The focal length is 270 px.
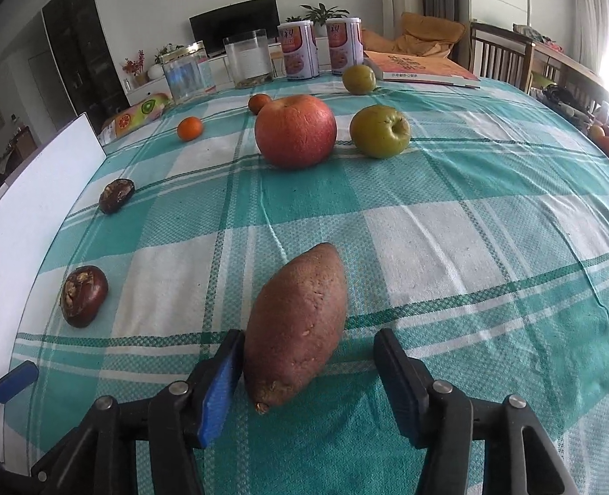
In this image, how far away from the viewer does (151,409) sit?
59 millimetres

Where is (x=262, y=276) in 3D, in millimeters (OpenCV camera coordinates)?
(-23, 16, 148)

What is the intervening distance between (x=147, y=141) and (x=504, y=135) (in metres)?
0.495

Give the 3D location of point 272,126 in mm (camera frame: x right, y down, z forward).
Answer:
(-23, -90, 185)

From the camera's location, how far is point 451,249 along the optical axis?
143 millimetres

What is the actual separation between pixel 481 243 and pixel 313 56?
434 mm

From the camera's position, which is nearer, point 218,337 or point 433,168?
point 218,337

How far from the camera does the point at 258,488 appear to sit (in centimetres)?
7.5

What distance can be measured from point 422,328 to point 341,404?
0.052 m

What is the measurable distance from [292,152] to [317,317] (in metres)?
0.136

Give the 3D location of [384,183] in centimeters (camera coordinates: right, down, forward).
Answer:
(5.9, -4.8, 19.1)

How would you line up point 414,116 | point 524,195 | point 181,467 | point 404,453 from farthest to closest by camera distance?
1. point 414,116
2. point 524,195
3. point 404,453
4. point 181,467

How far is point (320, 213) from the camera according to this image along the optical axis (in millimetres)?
176

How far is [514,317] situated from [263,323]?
0.419 ft

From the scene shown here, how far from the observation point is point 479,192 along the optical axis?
17.4 centimetres

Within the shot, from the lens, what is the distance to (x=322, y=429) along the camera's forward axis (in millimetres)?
91

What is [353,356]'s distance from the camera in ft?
0.366

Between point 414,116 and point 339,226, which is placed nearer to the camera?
point 339,226

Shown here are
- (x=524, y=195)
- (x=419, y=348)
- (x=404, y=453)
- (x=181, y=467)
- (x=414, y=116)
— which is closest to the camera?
(x=181, y=467)

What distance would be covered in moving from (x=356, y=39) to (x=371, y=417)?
1.713 feet

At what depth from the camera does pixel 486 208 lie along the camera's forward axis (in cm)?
16.2

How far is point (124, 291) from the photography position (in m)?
0.155
